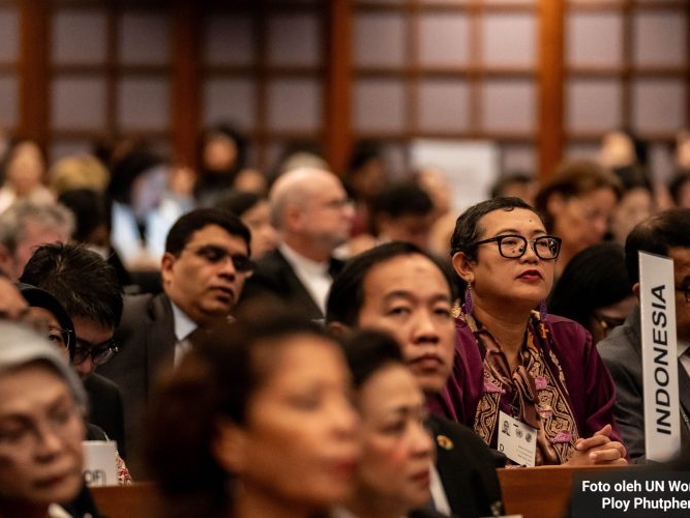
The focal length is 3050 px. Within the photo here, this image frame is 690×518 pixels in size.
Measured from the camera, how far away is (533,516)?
314 inches

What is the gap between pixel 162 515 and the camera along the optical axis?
513cm

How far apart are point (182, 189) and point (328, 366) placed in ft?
55.2

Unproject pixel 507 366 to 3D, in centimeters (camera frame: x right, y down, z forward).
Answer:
(50, 33, 947)

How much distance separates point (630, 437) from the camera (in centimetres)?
1002

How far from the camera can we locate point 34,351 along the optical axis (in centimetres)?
587

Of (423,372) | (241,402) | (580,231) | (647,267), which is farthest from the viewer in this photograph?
(580,231)

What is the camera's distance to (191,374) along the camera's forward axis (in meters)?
5.13

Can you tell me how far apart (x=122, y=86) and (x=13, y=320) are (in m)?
17.5

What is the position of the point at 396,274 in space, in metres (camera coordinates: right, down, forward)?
(0.13, 0.04, 7.54)

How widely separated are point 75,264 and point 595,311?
2.25 m

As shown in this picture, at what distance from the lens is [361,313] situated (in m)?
7.55

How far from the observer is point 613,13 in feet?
78.6

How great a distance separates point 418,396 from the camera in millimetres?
6124

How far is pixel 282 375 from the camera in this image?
508cm

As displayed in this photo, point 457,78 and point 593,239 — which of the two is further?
point 457,78

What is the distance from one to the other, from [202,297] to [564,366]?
79.1 inches

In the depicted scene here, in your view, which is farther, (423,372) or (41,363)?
(423,372)

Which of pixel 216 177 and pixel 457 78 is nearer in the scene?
pixel 216 177

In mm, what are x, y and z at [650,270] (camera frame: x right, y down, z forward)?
(896, 35, 8948)

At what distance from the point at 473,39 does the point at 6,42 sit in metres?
3.72

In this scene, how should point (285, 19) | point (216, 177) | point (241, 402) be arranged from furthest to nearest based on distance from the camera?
1. point (285, 19)
2. point (216, 177)
3. point (241, 402)

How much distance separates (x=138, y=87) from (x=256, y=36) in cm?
103
